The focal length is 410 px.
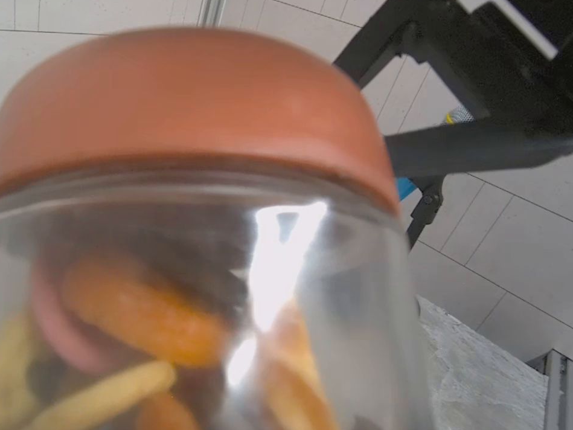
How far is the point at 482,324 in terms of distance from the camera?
727 mm

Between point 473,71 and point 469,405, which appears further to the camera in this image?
point 469,405

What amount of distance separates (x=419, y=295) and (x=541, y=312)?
0.15m

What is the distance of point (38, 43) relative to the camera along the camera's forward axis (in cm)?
51.3

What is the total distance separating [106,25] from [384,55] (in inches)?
23.52

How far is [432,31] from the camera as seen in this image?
5.82 inches

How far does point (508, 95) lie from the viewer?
135 mm

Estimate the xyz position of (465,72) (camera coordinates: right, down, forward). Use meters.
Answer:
(0.052, -0.041, 0.141)

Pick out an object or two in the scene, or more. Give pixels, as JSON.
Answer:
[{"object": "cookies", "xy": [136, 314]}]

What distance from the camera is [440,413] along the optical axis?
507 millimetres

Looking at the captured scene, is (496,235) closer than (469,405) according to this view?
No

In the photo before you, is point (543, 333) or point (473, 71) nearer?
point (473, 71)

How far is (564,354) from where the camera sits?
69.2 centimetres

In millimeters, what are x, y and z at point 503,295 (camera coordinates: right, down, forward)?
(300, 108, 706)

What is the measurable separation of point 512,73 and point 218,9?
759 millimetres

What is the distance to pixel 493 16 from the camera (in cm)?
14.4

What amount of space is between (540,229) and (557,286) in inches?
3.05

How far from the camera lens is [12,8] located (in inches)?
18.19
